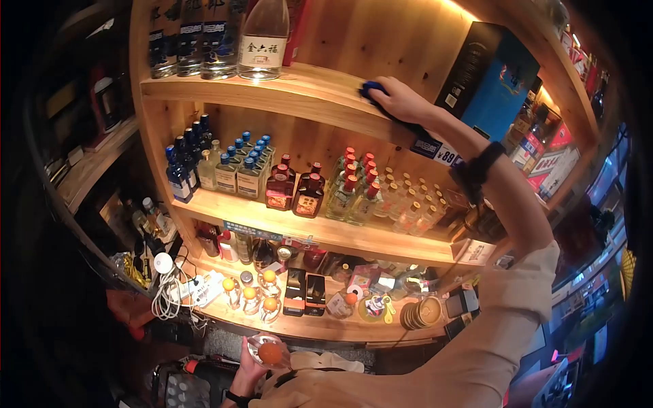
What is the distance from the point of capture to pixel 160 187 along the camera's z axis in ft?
1.468

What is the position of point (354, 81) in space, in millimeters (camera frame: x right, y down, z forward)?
(72, -287, 424)

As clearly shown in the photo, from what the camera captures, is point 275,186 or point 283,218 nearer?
point 275,186

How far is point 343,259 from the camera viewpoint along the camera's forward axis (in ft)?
2.582

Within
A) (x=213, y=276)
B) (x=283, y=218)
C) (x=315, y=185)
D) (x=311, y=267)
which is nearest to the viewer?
(x=315, y=185)

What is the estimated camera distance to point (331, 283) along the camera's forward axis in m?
0.879

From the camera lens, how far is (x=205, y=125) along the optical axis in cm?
54.5

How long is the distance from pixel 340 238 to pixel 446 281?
72.2cm

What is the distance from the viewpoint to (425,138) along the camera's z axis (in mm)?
317

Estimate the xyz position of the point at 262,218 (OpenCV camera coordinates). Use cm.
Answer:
(-17.3, 4.3, 56.8)

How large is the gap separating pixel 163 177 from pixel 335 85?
484mm

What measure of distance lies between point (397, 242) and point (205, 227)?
71.2 cm

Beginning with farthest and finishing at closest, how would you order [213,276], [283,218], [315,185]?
[213,276] → [283,218] → [315,185]

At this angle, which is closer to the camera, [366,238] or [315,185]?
[315,185]

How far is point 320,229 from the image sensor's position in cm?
60.5

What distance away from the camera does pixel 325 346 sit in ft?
4.500

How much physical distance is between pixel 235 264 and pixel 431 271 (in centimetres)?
99.6

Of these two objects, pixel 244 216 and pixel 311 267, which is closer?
pixel 244 216

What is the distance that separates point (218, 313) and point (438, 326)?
3.404ft

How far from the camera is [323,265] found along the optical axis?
2.815ft

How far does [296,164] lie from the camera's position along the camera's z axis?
0.702 metres

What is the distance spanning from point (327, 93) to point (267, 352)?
463mm

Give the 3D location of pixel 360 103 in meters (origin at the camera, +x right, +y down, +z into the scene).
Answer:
(0.061, -0.167, 0.316)
